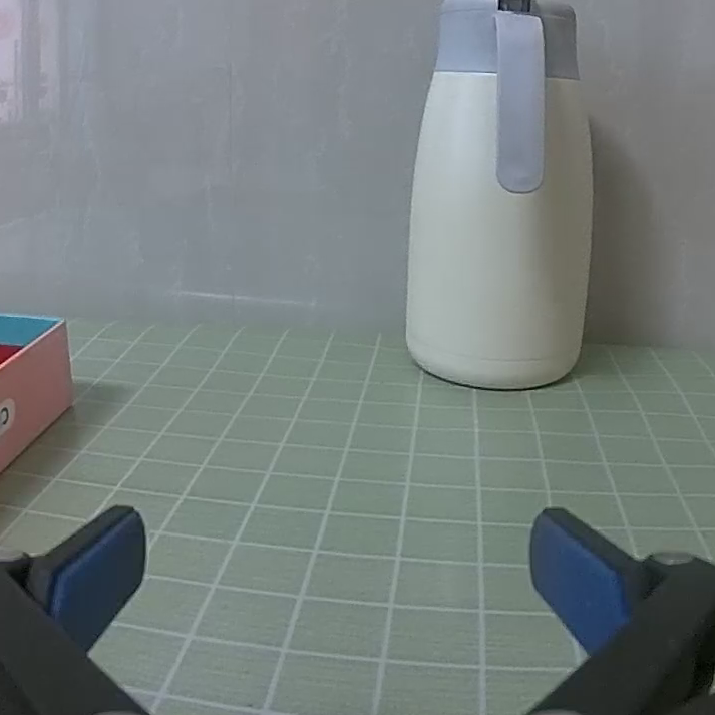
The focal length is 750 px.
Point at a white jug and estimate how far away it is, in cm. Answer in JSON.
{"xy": [499, 224], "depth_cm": 47.6}
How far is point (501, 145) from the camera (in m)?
0.418
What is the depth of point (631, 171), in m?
0.576
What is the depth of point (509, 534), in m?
0.348
